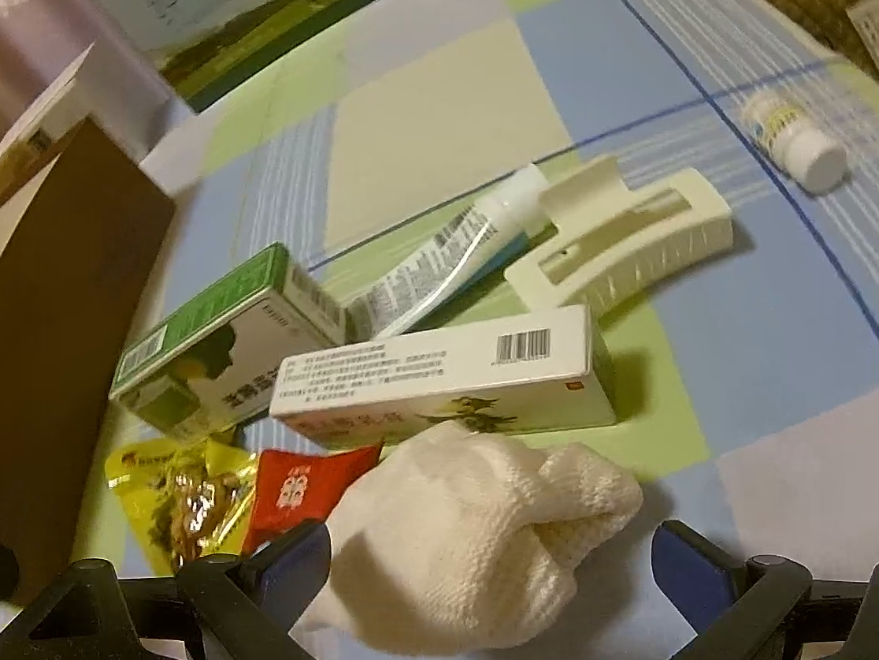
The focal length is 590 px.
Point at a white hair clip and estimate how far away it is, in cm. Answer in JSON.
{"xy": [626, 252], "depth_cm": 19.6}
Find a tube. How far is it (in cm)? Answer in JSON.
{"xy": [445, 259], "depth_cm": 24.5}
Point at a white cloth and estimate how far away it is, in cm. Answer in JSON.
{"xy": [460, 527], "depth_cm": 12.1}
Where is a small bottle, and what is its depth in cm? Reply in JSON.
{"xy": [795, 137], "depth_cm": 19.6}
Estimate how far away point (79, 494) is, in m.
0.294
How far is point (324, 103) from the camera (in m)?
0.390
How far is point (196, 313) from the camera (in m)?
0.227
